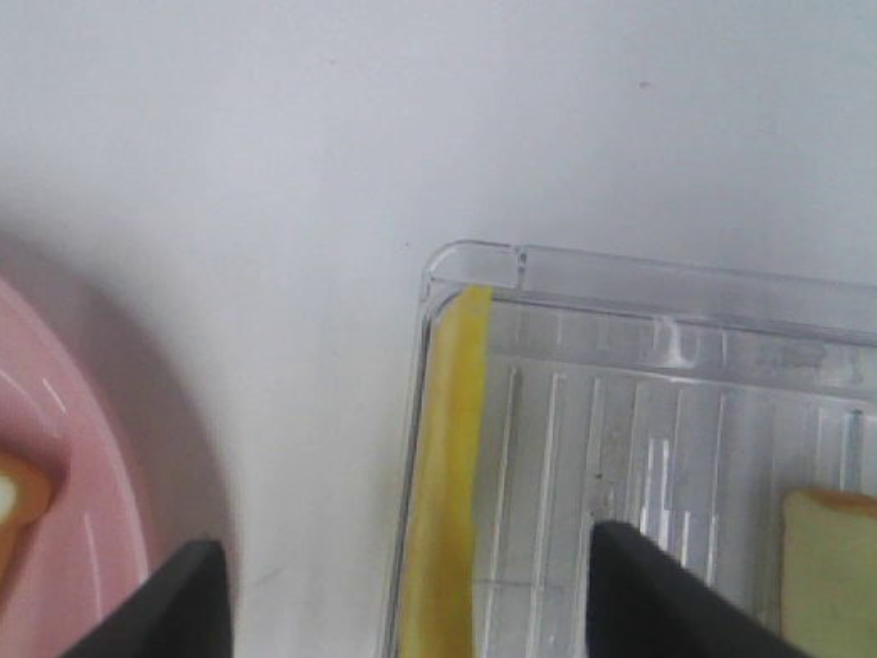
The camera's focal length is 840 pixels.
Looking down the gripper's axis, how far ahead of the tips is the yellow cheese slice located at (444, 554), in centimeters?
About 2.0 cm
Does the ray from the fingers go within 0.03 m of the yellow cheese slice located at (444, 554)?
Yes
